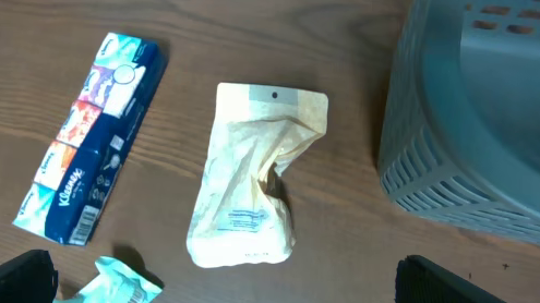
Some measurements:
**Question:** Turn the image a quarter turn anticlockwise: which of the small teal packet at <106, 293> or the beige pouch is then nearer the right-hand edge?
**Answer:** the small teal packet

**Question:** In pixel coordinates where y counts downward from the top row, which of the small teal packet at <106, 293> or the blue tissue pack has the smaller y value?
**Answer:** the blue tissue pack

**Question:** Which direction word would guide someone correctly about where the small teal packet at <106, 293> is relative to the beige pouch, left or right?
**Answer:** left

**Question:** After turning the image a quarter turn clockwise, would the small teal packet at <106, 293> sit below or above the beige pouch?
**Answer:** above

